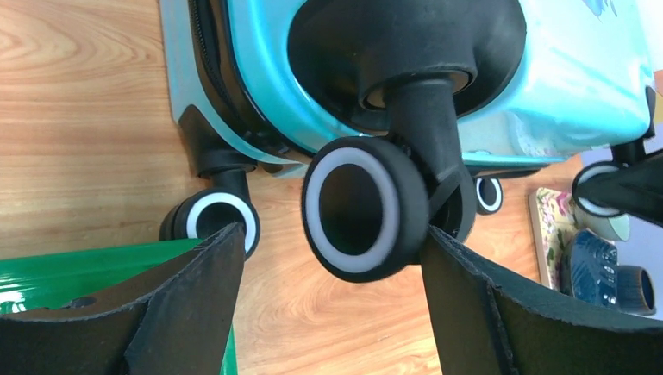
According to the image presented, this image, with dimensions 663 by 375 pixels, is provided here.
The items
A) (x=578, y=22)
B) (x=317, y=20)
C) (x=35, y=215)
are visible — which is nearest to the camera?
(x=317, y=20)

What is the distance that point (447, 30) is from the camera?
122 mm

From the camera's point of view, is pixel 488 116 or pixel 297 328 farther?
pixel 297 328

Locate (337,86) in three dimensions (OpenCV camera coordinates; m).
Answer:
(0.002, -0.039, 0.146)

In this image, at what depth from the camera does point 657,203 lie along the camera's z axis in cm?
31.2

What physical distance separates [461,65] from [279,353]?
25.8 cm

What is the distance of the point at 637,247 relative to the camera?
747 mm

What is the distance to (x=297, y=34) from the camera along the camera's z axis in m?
0.143

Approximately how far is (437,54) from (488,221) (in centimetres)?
43.9

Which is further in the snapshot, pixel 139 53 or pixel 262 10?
pixel 139 53

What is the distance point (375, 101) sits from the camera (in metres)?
0.133

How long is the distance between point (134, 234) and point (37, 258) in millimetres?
56

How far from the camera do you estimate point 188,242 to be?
212 millimetres

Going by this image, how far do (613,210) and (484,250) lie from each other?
0.172m

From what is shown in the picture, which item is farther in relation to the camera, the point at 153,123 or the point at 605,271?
the point at 605,271

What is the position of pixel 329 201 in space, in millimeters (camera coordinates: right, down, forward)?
(-1, 5, 135)

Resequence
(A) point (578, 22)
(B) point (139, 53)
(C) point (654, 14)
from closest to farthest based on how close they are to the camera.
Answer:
1. (A) point (578, 22)
2. (B) point (139, 53)
3. (C) point (654, 14)

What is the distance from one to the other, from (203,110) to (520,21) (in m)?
0.179

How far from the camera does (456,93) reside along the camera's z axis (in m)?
0.147

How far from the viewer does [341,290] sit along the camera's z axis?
0.343m

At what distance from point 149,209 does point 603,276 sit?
68.0 cm

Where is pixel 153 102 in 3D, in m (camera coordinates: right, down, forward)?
(-0.133, -0.064, 0.278)

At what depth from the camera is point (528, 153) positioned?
0.260 metres
